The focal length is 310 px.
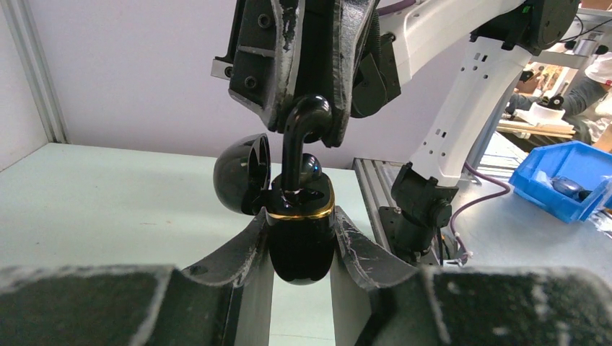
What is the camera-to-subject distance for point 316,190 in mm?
108

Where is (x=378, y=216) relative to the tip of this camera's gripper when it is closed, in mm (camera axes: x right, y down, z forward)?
(138, 65, 454)

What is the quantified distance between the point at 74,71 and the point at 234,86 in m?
0.719

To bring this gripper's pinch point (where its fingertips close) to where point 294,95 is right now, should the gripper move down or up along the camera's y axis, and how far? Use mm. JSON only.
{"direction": "up", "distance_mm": 45}

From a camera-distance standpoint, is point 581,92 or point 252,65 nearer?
point 252,65

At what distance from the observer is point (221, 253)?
0.090 meters

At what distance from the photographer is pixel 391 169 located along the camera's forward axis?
2.546 feet

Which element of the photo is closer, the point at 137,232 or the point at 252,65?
the point at 252,65

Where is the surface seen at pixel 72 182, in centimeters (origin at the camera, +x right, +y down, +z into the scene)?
(-44.8, 1.8, 58.4)

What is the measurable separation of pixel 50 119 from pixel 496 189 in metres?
1.068

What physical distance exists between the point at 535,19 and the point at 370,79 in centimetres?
22.3

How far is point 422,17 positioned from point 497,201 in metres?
0.580

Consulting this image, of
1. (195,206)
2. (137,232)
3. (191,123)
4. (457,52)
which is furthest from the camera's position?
(191,123)

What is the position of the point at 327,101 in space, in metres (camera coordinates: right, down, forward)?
(0.006, -0.023, 0.099)

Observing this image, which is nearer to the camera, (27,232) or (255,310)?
(255,310)

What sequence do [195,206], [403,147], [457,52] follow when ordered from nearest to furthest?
[195,206] → [457,52] → [403,147]

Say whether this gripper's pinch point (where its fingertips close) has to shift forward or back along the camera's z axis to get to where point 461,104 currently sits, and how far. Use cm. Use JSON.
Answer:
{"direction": "forward", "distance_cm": 25.4}

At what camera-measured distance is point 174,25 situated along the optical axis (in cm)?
63.3

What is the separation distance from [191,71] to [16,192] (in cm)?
38.9

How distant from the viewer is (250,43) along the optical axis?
151 millimetres

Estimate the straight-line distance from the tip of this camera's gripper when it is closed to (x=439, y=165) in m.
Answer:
0.336

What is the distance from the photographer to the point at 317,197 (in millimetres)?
106

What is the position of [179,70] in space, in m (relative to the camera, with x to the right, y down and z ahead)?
(-0.283, -0.226, 0.678)

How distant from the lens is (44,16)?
617mm

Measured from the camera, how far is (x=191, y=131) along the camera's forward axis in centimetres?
75.0

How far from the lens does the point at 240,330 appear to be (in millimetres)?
63
